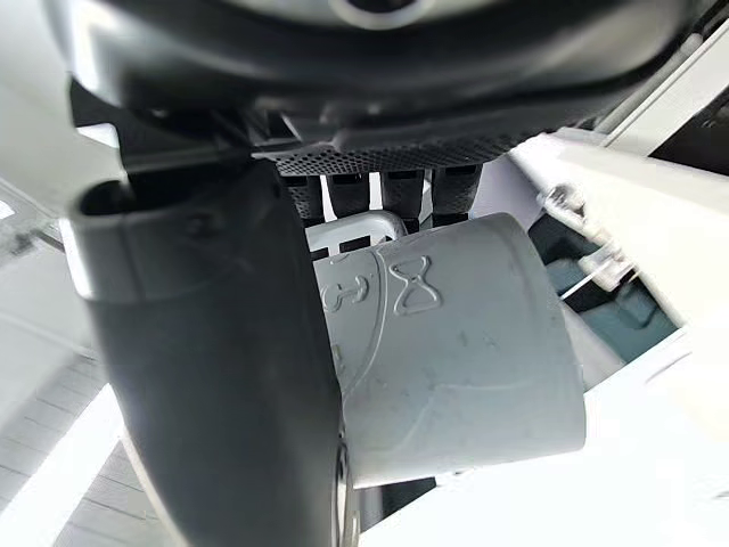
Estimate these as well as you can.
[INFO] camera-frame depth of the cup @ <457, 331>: 8.4 centimeters.
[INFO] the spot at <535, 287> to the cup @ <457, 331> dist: 2.2 centimeters.
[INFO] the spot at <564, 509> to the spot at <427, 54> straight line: 105.8 centimeters.
